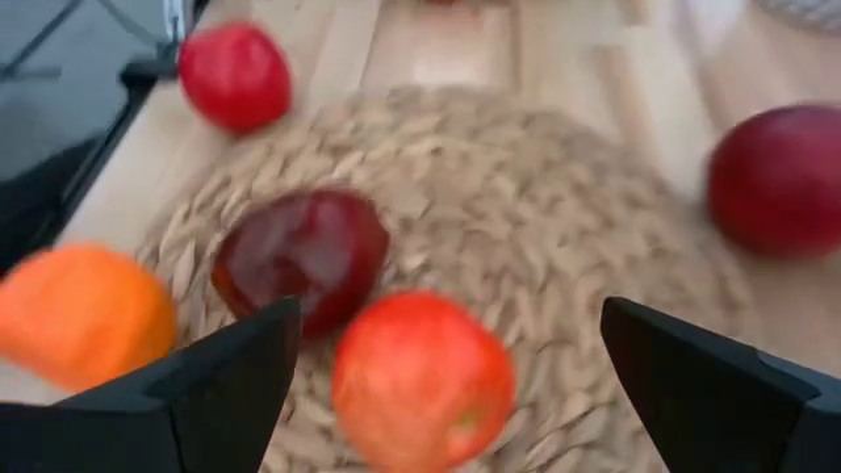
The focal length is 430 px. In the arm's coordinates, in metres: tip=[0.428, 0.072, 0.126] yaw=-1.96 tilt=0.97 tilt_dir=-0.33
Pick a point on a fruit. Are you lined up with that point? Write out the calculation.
Fruit: at (425, 368)
Spot straight below the gripper: (461, 374)
Offset right in the picture ≈ -0.012 m
Offset up in the picture ≈ 0.001 m
Picture right, in the arm's axes = (cos(yaw), sin(yaw)) = (cos(-1.96), sin(-1.96)) = (-0.379, -0.925)
Picture up, in the arm's axes = (-sin(yaw), cos(yaw)) = (0.925, -0.379)
Move = offset right · picture right + offset up · picture up = -0.012 · (-0.379, -0.925) + 0.001 · (0.925, -0.379) = (0.005, 0.011) m
Goal = tip + move = (0.428, 0.072) + (0.005, 0.011) = (0.433, 0.083) m
Length of the move = √(0.005² + 0.011²) = 0.012 m
Lined up (within 0.02 m)? 0.012 < 0.02, so yes
